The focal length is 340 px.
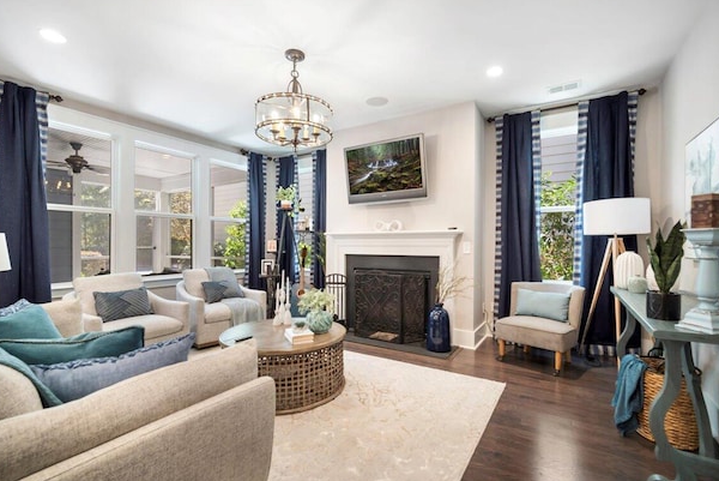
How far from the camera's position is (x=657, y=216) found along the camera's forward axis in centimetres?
346

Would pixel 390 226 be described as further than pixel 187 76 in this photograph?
Yes

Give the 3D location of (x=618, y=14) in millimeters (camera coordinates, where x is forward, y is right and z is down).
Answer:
(2383, 1828, -1585)

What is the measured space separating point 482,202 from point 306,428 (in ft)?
10.7

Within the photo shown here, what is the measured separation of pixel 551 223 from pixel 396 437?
324 centimetres

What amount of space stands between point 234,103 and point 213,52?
1137 millimetres

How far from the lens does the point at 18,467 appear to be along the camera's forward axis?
2.45 feet

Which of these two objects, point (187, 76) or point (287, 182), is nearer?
point (187, 76)

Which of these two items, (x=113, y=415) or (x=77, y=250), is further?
(x=77, y=250)

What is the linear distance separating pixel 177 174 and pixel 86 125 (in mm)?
1296

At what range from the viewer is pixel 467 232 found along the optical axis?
13.0 feet

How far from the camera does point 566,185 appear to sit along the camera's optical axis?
159 inches

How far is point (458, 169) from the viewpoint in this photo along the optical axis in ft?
13.2

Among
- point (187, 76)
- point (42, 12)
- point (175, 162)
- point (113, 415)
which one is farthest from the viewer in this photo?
point (175, 162)

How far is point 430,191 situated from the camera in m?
4.23

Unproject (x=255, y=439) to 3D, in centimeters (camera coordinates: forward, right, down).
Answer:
(125, -37, 72)

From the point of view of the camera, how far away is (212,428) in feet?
3.56

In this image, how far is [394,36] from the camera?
8.80 feet

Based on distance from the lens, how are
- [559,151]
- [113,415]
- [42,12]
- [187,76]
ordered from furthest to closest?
[559,151] → [187,76] → [42,12] → [113,415]

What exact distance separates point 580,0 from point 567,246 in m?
2.66

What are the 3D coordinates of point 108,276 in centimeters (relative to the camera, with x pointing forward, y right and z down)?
(377, -270, 39)

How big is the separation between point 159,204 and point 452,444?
4814mm

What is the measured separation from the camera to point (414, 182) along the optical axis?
4165 millimetres
